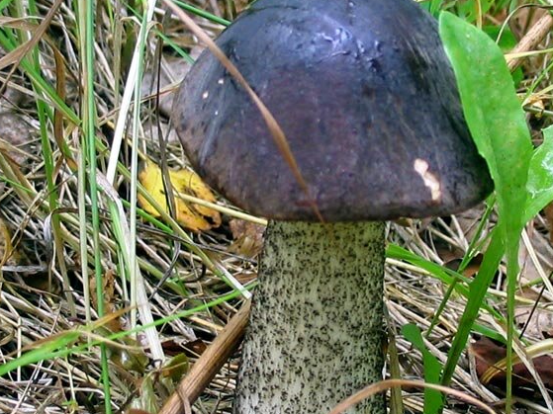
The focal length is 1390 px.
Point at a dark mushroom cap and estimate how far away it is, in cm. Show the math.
Position in the image: (333, 108)
Edges: (185, 80), (471, 138)
Span in pixels = √((471 - 185)² + (138 - 80)²) = 292 px
Physical span ≈ 6.4 cm
Depth = focal length × physical span / span in pixels = 1390 × 6.4 / 292 = 30.5 cm
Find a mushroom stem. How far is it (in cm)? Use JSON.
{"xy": [316, 367], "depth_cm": 34.8}
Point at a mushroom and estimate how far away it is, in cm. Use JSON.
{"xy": [326, 211], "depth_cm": 29.4}
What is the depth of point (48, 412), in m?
0.364
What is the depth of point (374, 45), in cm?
30.7
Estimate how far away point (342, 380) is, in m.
0.349
